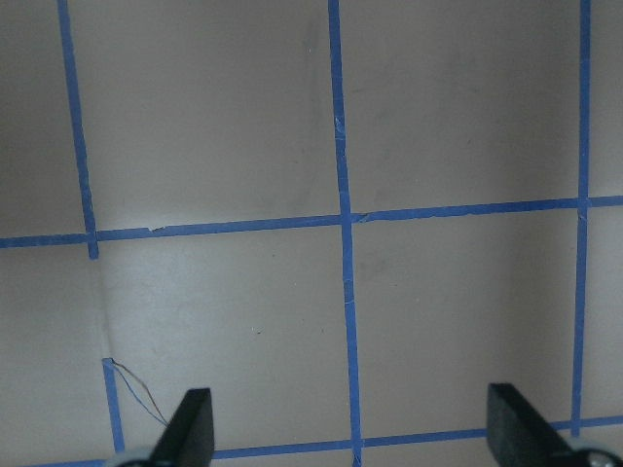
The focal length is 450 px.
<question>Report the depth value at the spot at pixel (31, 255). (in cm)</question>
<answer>43.5</answer>
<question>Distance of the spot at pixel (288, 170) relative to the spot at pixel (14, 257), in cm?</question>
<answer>27.7</answer>
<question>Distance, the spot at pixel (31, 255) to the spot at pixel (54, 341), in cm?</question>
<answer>8.9</answer>
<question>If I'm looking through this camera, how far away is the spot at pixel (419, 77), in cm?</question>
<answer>42.7</answer>
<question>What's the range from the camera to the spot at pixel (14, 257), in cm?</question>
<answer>43.4</answer>
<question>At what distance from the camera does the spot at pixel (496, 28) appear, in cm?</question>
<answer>42.4</answer>
